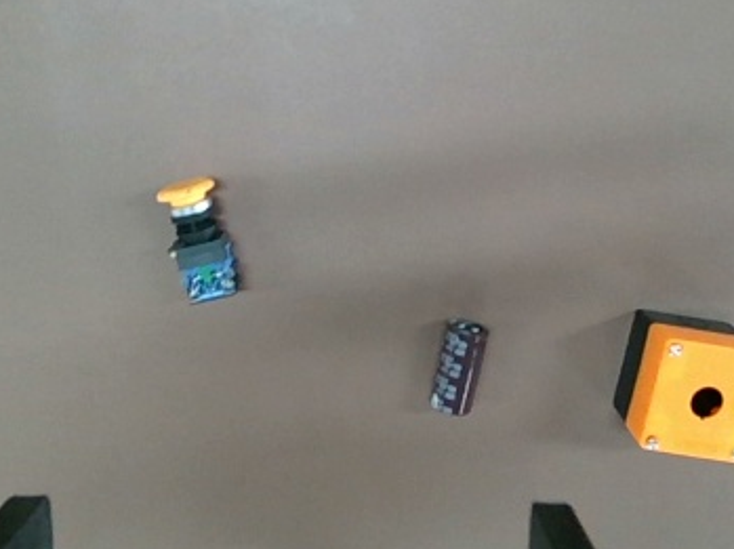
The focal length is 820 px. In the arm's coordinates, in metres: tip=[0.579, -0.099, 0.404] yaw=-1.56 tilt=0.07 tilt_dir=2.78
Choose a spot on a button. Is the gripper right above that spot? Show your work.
Button: at (196, 245)
Going straight down, the gripper lands at: (345, 205)
Offset right in the picture ≈ -0.099 m
Offset up in the picture ≈ -0.022 m
Picture right, in the arm's axes = (cos(yaw), sin(yaw)) = (cos(-1.56), sin(-1.56)) = (0.011, -1.000)
Picture up, in the arm's axes = (-sin(yaw), cos(yaw)) = (1.000, 0.011)
Move = offset right × picture right + offset up × picture up = -0.099 × (0.011, -1.000) + (-0.022) × (1.000, 0.011) = (-0.023, 0.099) m
Goal = tip + move = (0.579, -0.099) + (-0.023, 0.099) = (0.556, 0.000) m
Length of the move = √((-0.023)² + 0.099²) = 0.102 m
Lined up (within 0.02 m)? 0.102 ≥ 0.02, so no
